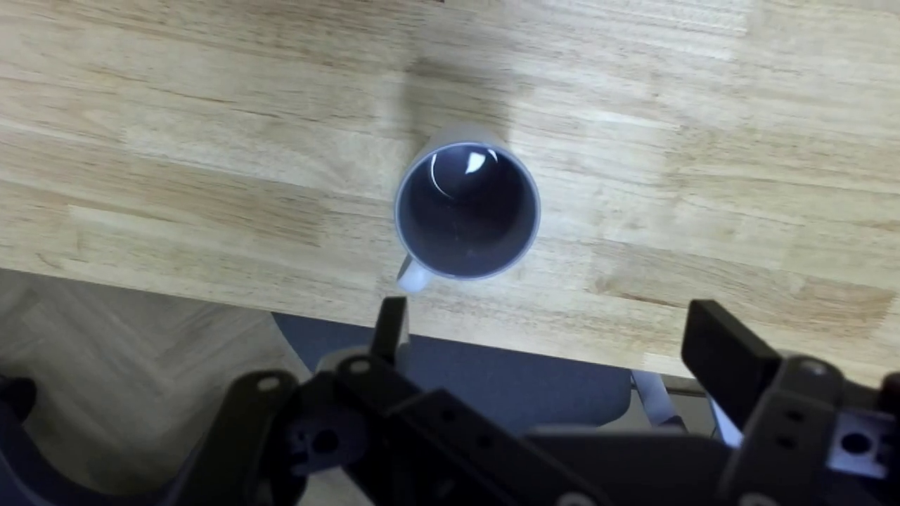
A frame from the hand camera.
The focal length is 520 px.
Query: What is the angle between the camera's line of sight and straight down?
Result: 23°
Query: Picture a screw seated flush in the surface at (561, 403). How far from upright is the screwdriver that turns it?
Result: 2°
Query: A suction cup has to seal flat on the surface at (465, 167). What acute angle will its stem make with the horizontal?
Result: 89°
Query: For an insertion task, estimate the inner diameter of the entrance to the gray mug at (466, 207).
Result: 78 mm
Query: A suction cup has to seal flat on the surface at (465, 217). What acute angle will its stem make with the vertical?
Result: 84°
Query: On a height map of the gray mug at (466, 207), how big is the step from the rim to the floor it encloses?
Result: 122 mm
